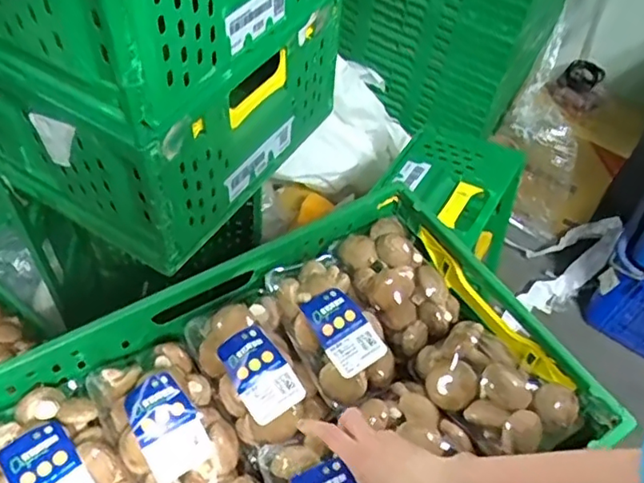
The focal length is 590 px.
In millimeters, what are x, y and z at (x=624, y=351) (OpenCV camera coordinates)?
(673, 245, 1304)

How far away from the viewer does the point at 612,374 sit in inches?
53.10

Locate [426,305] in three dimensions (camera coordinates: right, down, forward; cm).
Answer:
(12.7, 7.8, 71.1)

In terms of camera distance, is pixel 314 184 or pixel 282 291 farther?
pixel 314 184

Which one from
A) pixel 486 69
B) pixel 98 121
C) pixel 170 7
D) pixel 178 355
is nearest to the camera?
pixel 170 7

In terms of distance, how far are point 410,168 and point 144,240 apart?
0.512m

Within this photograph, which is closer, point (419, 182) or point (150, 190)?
point (150, 190)

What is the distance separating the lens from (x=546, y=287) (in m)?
1.373

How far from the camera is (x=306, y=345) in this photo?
657 millimetres

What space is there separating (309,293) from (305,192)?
26.82 inches

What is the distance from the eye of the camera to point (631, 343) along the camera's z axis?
127.8cm

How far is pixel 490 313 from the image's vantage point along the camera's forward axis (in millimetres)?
700

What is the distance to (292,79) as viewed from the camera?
75.4 cm

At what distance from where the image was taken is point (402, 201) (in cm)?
75.0

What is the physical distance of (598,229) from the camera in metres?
1.334

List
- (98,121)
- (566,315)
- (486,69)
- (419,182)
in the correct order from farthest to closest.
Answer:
(566,315), (486,69), (419,182), (98,121)

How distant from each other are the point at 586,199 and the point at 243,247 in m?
0.775

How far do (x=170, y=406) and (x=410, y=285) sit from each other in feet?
1.012

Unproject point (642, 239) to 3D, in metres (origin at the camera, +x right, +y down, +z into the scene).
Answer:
(0.609, -0.004, 1.113)

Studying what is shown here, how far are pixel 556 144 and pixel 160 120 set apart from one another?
3.144 feet

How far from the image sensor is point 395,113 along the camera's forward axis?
1416 mm

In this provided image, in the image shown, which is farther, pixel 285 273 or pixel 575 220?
pixel 575 220

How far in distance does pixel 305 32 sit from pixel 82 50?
0.297 meters
